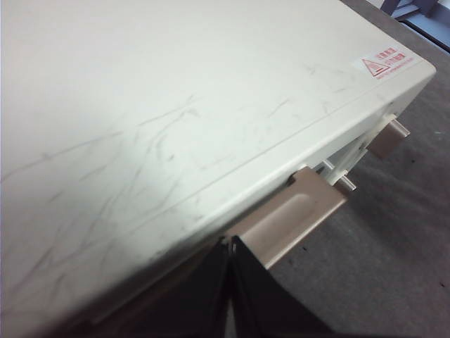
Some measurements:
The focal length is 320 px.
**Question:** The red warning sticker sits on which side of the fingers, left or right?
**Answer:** Right.

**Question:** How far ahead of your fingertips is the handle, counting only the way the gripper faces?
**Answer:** 25 mm.

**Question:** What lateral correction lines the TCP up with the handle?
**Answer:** Right 29 mm.

